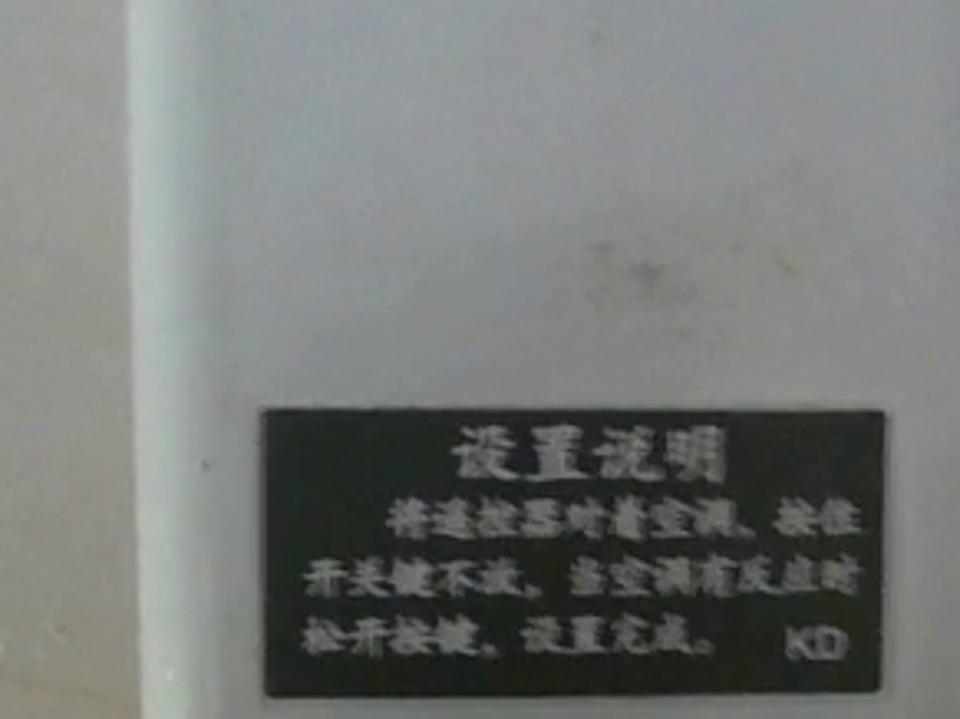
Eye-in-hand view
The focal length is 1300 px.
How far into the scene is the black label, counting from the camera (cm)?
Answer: Roughly 7.6 cm.
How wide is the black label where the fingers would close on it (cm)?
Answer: Probably around 1.7 cm.
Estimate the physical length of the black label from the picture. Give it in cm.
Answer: Around 3.7 cm, longest side.
